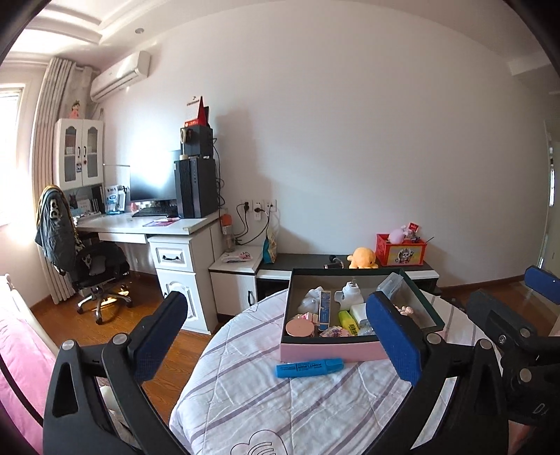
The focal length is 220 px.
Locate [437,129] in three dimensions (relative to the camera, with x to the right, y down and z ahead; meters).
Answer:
(1.237, -0.763, 1.153)

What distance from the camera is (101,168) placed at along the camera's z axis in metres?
1.66

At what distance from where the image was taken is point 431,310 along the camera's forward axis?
11.69 inches

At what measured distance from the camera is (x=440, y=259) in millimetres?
1382

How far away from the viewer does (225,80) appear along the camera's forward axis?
1317 mm

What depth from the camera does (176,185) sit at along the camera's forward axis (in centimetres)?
119.5

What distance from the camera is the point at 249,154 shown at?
143.1cm

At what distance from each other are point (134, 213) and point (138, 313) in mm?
834

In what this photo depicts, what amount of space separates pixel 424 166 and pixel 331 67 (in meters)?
0.98

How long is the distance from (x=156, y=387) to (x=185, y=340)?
418 mm

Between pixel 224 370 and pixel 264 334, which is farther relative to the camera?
pixel 264 334

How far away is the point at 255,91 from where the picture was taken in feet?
4.31

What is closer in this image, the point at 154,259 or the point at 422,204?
the point at 154,259

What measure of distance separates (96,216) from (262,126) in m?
1.73

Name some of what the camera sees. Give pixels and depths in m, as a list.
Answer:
- pink box [333,351]: 0.277 m
- round table [245,403]: 0.216 m

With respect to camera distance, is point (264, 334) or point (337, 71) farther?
point (337, 71)

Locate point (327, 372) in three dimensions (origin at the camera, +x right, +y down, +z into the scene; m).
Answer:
(0.077, 0.209, 0.261)

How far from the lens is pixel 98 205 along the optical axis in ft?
5.65
